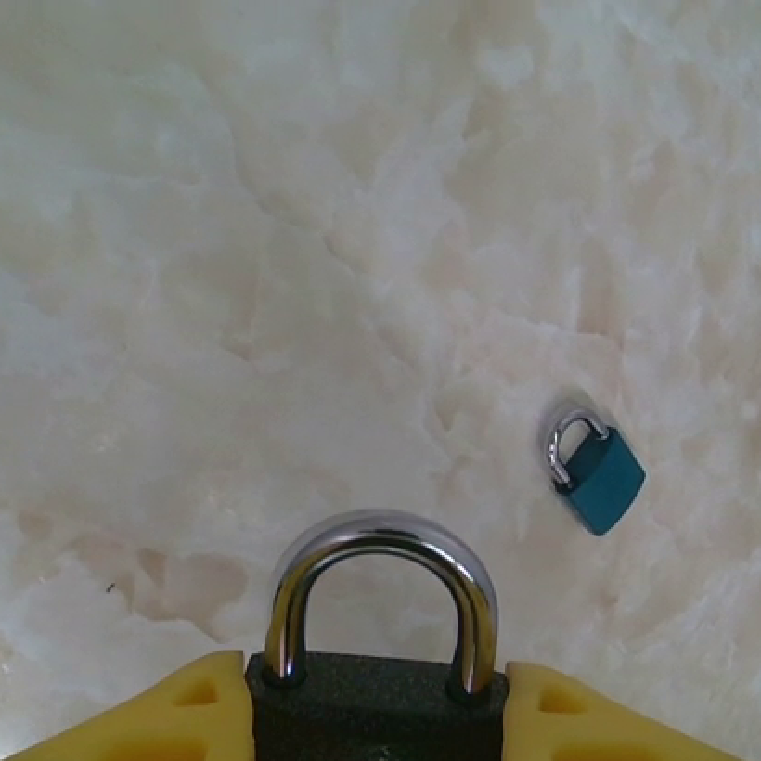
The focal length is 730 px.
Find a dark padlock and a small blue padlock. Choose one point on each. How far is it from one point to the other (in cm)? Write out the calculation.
Dark padlock: pixel (377, 750), depth ≈ 8.1 cm
Small blue padlock: pixel (600, 477), depth ≈ 31.0 cm
Offset in the image plane ≈ 9.8 cm
Depth offset = 31.0 - 8.1 = 22.9 cm
Distance = √(offset in the image plane² + depth offset²) = √(9.8² + 22.9²) = 24.9 cm
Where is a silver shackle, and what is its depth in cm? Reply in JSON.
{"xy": [357, 533], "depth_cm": 8.0}
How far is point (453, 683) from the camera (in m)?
0.086
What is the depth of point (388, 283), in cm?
24.5
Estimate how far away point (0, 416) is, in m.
0.189
